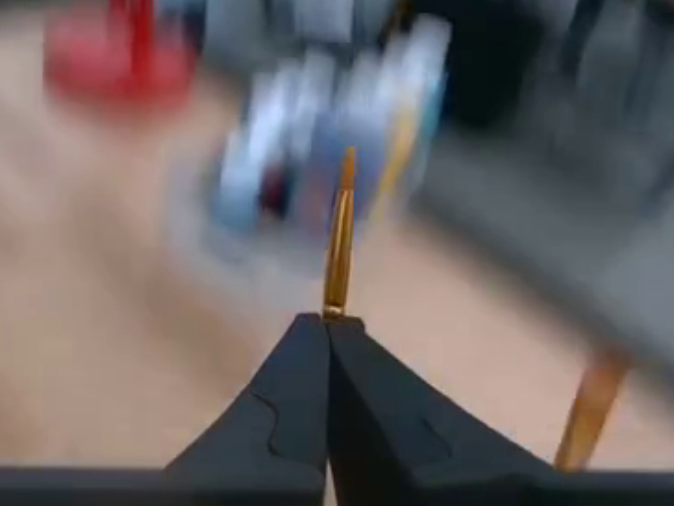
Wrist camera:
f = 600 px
- What distance separates point 204,186 from the camera? Use inches.
= 14.7
- Estimate the true distance between point 550,115 and point 86,301. Use inches.
= 114.6
- Between point 334,128 and point 113,60, how much farther out is the latter? Use inches.
= 7.6
- How much further from the camera does point 550,115 appear to be than point 324,106? Use inches.
= 101.6
- Looking at this photo, what's the depth of point 515,73? Use inches.
= 101.2
- How far is point 204,186 from point 113,60? Use inches.
= 10.3
- Roughly how far is point 324,106 from point 515,73 in the actual scene? Use inches.
= 94.5
